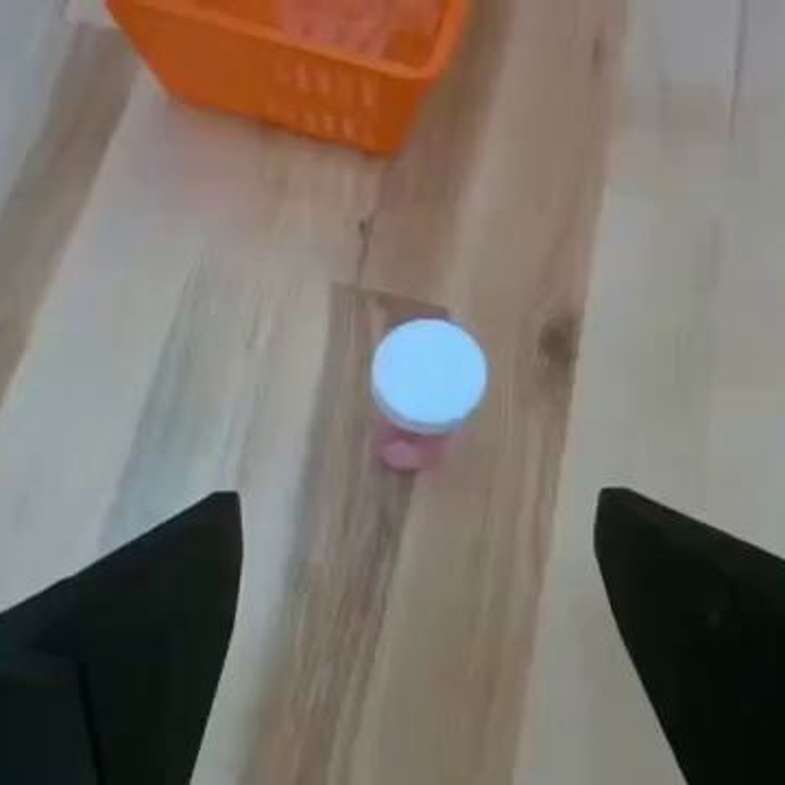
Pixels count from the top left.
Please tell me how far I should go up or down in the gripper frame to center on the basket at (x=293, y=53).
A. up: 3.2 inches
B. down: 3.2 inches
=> A
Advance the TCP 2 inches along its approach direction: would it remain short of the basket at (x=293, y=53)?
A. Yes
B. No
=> A
